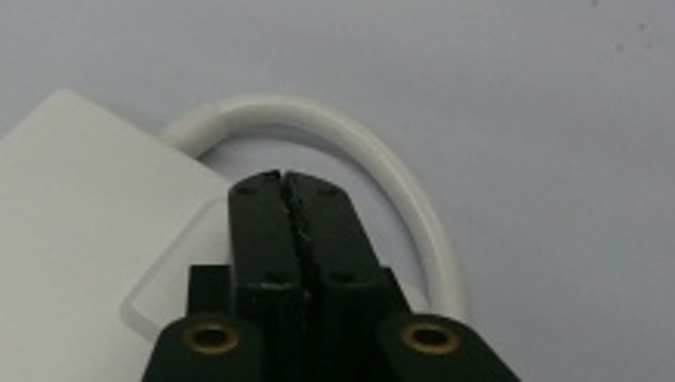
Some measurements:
Camera distance of the point at x=365, y=257?
[A] 84 millimetres
[B] 122 millimetres

A

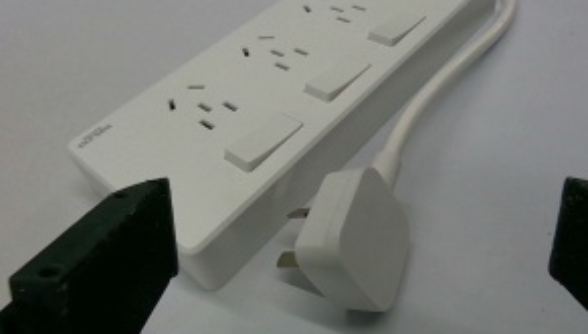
Camera distance of the glossy white plastic plug at x=354, y=237?
[A] 56 millimetres
[B] 121 millimetres
[C] 82 millimetres
[D] 38 millimetres

B

